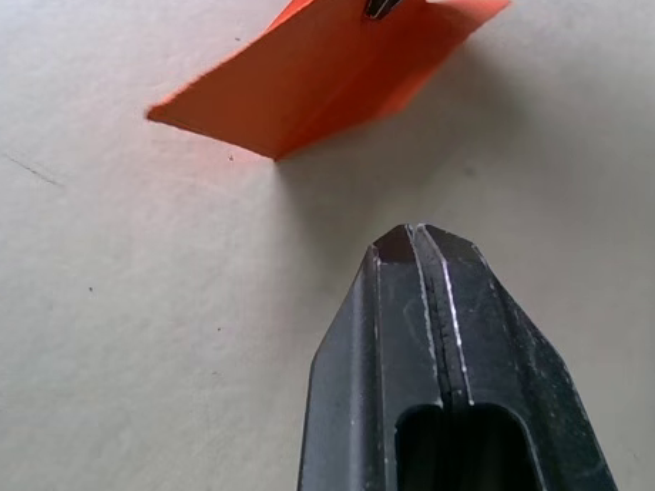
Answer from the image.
[request] How far apart are the spot at (229, 416) and the spot at (63, 271) in real space, point to point?
(A) 5.3 cm
(B) 2.8 cm
[reply] A
[request] Estimate the distance between the camera and the spot at (229, 416).
(A) 18.7 cm
(B) 13.1 cm
[reply] B
[request] Can you tell me which is farther away, the spot at (2, 460) or the spot at (379, 162)?
(A) the spot at (379, 162)
(B) the spot at (2, 460)
[reply] A
[request] At what distance from the camera does the spot at (279, 313) appear?
(A) 14.3 cm
(B) 3.0 cm
(C) 8.6 cm
(D) 5.1 cm
[reply] A
[request] Which sits in front relative to the camera, the spot at (63, 271) or the spot at (635, 236)?
(A) the spot at (63, 271)
(B) the spot at (635, 236)
[reply] A
